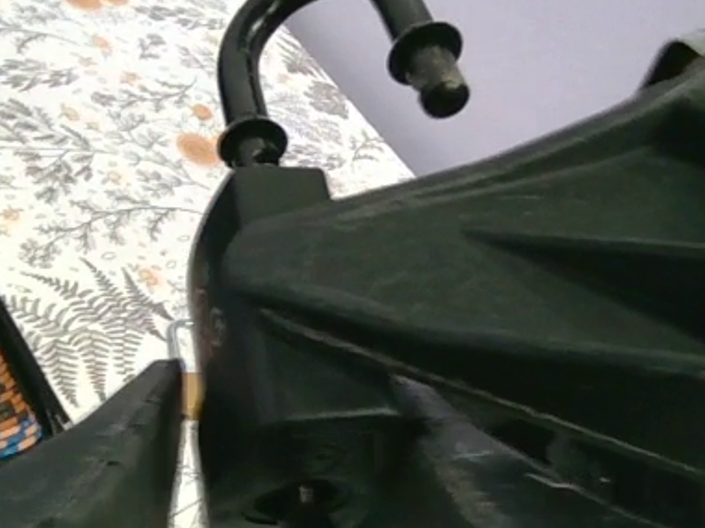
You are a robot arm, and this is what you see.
Comparing the point at 8,315 with the point at 325,89, the nearer to the camera is the point at 8,315.
Between the point at 644,325 and the point at 193,504, the one that lies farther from the camera is the point at 193,504.
The point at 149,265 is at a depth of 53.3 cm.
The Euclidean distance from the point at 256,25 to the point at 325,89 measures 70.1 cm.
Taking depth into account, the point at 149,265 and the point at 644,325 are 45.8 cm apart.
